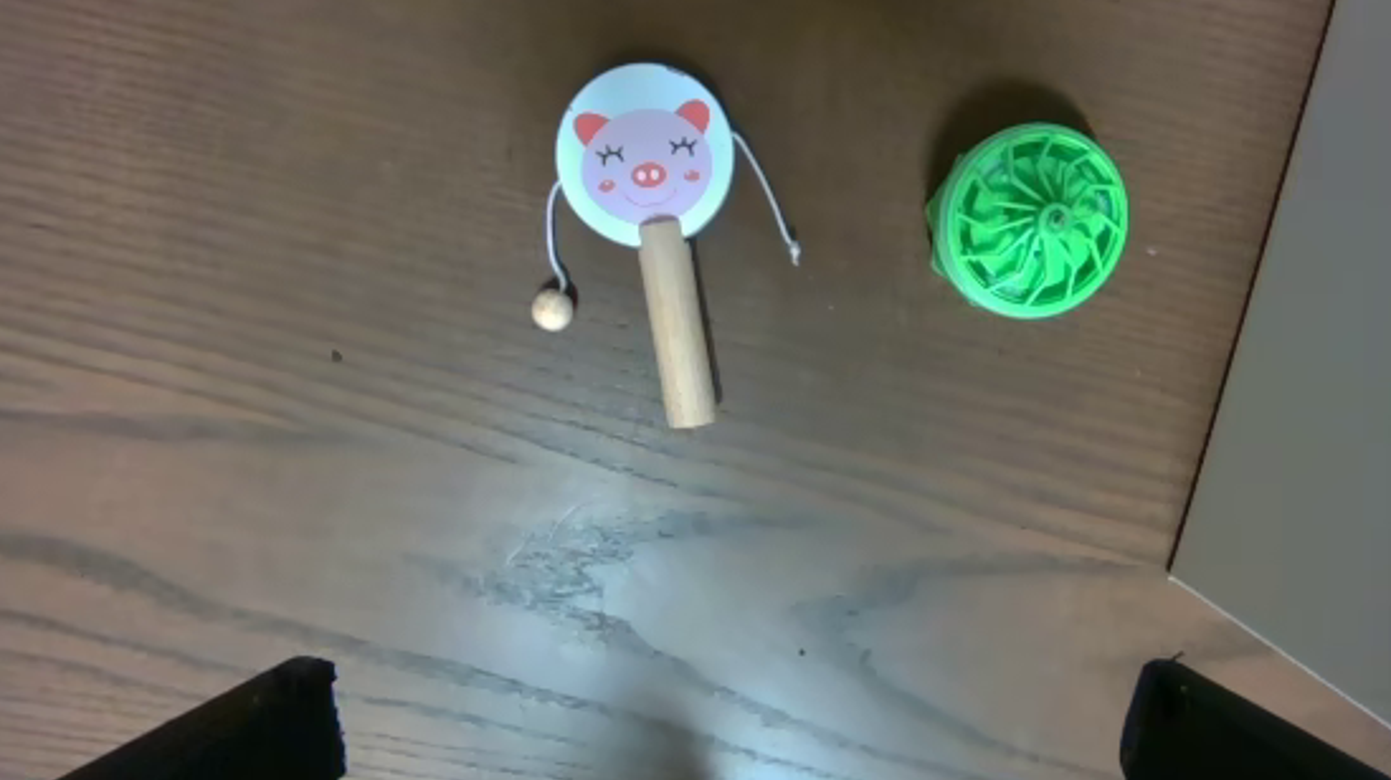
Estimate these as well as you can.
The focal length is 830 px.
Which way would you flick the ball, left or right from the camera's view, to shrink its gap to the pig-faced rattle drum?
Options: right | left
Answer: left
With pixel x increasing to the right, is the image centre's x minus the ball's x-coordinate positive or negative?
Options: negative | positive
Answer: negative
